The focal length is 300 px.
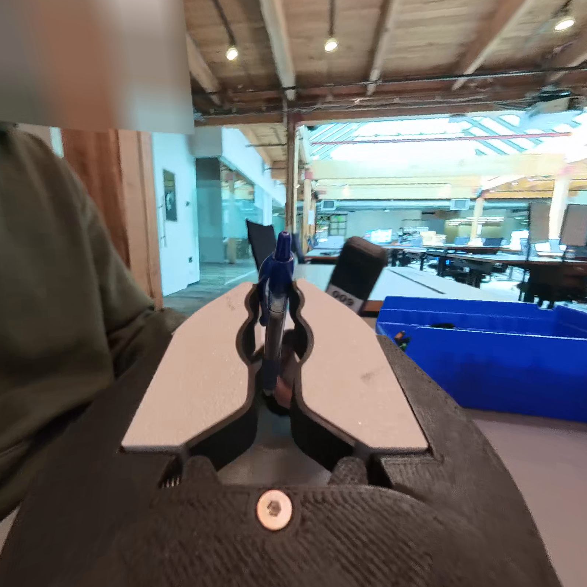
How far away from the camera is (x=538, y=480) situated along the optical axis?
0.269 m

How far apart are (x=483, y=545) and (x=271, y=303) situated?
105 millimetres

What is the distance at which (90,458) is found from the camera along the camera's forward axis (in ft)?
0.187

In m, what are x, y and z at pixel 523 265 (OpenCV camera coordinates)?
(2.098, -0.250, 2.902)

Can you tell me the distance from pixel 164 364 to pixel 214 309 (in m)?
0.029

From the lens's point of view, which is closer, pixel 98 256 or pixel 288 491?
pixel 288 491

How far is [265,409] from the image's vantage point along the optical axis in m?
0.349

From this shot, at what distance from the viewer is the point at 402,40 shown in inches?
157.97

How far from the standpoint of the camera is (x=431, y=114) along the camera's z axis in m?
4.833

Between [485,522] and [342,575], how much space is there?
0.094 ft

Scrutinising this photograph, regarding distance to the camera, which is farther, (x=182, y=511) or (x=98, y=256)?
(x=98, y=256)

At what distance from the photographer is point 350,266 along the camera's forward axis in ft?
0.966

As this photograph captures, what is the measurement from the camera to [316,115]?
5066 millimetres

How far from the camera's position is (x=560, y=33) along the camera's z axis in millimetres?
3939

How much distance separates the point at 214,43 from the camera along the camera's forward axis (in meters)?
3.970

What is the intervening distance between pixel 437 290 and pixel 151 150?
100.9 centimetres

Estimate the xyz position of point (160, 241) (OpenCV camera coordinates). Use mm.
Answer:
(-2069, -780, 4453)

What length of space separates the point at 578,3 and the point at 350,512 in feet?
18.084

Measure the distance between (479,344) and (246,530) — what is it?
14.78 inches

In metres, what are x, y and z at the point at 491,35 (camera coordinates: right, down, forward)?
(2.224, -2.924, 3.649)
